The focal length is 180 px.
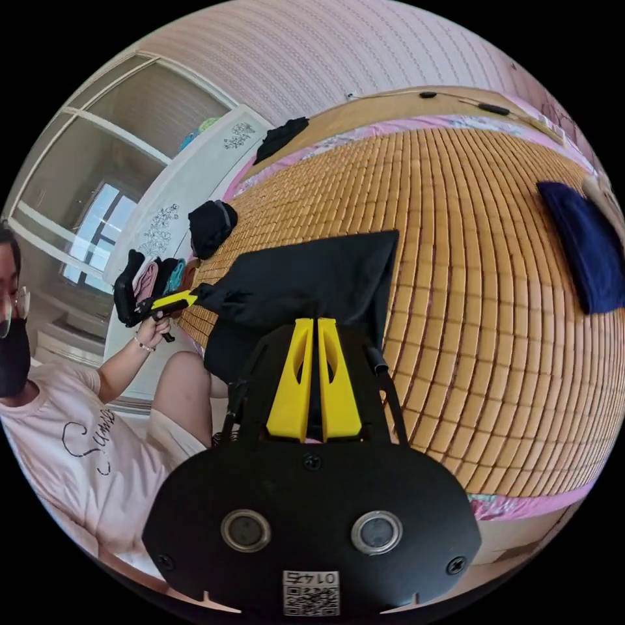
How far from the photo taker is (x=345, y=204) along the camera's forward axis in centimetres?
43.9

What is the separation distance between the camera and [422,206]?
1.023 ft

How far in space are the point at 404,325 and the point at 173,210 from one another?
1.740 meters

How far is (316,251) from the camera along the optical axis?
1.371ft

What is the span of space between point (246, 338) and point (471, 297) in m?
0.491

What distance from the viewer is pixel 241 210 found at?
88.9 centimetres

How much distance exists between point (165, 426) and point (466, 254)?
2.877ft

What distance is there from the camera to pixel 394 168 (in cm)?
38.6

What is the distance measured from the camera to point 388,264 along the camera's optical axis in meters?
0.307

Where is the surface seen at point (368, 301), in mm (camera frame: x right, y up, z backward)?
(95, 29, -298)

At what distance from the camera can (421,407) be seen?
0.709ft

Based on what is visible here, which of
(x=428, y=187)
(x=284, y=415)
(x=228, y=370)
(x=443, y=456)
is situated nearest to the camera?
(x=284, y=415)

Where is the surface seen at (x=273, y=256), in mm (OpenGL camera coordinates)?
(-117, 182, -508)

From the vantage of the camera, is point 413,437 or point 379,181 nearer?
point 413,437

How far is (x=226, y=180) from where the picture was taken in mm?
1247

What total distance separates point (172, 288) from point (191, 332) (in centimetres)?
32.7

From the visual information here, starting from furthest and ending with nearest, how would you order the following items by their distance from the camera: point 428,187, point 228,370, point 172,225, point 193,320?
1. point 172,225
2. point 193,320
3. point 228,370
4. point 428,187

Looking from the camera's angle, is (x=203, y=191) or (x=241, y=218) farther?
(x=203, y=191)

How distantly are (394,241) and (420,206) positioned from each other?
12.7 centimetres

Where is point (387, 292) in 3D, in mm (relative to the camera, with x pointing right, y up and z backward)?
(128, 43, -293)

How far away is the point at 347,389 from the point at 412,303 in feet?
0.838

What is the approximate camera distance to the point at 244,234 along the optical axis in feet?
2.373
